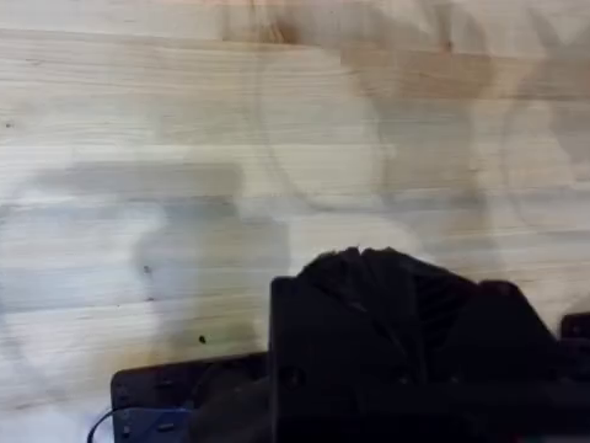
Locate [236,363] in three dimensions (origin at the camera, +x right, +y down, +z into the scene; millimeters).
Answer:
(-54, 132, 411)

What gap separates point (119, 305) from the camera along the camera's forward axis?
0.38 meters

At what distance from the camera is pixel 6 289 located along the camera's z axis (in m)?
0.35

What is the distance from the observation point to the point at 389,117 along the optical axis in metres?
0.45

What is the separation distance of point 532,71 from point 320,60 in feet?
0.81

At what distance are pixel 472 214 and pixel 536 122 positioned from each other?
0.415 ft

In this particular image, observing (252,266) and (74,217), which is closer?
(74,217)

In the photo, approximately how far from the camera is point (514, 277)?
0.52 m

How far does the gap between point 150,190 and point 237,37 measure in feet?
0.51

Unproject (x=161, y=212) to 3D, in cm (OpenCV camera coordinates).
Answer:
(-11.8, -0.8, 38.6)

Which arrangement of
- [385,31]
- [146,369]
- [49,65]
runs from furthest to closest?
[385,31] > [146,369] > [49,65]

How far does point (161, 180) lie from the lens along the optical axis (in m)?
0.38

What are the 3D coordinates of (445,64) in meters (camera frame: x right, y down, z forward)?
(0.152, -0.159, 0.471)

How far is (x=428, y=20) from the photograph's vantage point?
461 mm

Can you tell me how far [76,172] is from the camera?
0.36 metres

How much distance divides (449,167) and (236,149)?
226 mm

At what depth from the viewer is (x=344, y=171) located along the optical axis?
442 millimetres

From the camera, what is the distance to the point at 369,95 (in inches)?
17.53

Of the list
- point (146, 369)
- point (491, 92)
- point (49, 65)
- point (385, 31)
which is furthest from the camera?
point (491, 92)

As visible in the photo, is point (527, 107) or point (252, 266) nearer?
point (252, 266)

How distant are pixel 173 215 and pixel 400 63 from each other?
267 millimetres

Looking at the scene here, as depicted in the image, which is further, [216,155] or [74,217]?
[216,155]

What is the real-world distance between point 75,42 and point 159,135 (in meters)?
0.10
